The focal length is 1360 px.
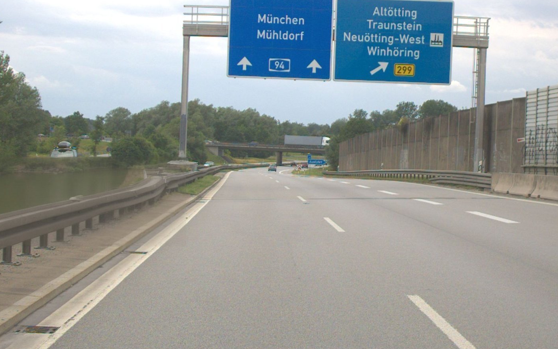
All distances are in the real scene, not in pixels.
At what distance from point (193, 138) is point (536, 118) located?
17333mm

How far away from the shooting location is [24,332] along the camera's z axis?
11.4 m

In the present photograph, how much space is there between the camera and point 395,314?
1312 centimetres

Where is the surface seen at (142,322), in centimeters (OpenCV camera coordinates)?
(-123, 133, 1228)

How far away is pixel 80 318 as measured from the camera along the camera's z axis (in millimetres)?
12519

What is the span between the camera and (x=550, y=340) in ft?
37.2

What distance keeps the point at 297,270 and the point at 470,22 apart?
52.9 meters

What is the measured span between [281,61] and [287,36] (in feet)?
4.07

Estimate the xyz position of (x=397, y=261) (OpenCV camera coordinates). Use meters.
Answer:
(1.72, 1.24, 19.69)

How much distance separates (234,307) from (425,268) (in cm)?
547

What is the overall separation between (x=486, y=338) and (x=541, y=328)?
1.01 m

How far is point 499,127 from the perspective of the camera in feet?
231

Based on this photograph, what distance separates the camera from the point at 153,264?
18815 mm

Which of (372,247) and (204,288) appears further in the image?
(372,247)

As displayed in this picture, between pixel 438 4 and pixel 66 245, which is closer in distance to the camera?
pixel 66 245

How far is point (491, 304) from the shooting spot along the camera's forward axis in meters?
14.1

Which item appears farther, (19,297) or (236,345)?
(19,297)

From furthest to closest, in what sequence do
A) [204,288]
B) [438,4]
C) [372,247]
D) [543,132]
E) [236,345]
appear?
[438,4], [543,132], [372,247], [204,288], [236,345]

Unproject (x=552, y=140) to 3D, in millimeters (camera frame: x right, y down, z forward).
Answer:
(10944, -1349, 54340)

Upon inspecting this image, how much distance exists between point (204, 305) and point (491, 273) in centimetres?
546

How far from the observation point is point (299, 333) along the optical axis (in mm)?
11712

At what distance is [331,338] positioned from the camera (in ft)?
37.3

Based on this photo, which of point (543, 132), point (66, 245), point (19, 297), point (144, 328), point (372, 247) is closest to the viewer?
point (144, 328)
